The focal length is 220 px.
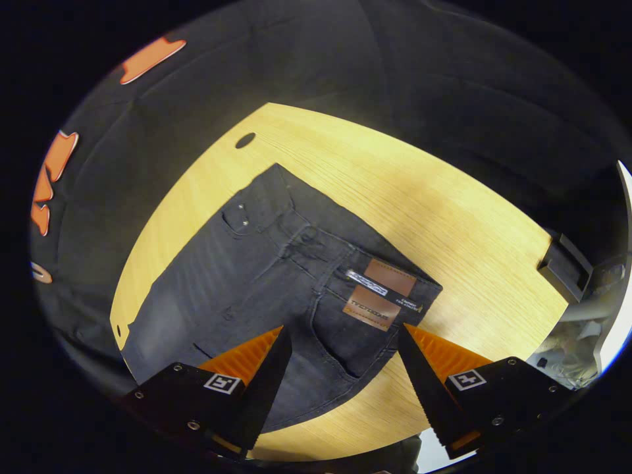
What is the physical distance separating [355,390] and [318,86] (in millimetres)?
710

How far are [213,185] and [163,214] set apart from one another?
21.8 cm

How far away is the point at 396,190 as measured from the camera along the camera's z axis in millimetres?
234

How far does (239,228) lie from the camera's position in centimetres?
27.7

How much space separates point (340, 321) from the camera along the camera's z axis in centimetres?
16.5

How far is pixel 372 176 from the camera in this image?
253 mm

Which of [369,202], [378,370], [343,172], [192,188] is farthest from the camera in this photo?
[192,188]

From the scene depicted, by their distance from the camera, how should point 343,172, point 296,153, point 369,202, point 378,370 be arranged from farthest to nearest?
point 296,153, point 343,172, point 369,202, point 378,370

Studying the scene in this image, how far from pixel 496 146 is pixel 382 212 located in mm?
678

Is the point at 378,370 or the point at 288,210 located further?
the point at 288,210

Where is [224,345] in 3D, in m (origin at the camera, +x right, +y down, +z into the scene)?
(-0.110, 0.141, 0.199)

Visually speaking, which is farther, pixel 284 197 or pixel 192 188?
pixel 192 188

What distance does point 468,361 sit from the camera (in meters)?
0.070

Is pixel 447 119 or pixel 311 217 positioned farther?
pixel 447 119

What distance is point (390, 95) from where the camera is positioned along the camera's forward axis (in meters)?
0.480

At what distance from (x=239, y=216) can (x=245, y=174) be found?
12.1cm

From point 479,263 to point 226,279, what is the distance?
0.293 metres

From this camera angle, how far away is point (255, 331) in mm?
193

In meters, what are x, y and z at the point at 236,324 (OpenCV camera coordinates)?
(-0.092, 0.110, 0.209)

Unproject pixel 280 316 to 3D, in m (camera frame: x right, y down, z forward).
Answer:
(-0.036, 0.086, 0.187)

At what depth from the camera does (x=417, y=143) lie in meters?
0.673

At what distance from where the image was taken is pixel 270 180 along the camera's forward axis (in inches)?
12.13

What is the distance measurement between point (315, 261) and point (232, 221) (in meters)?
0.165
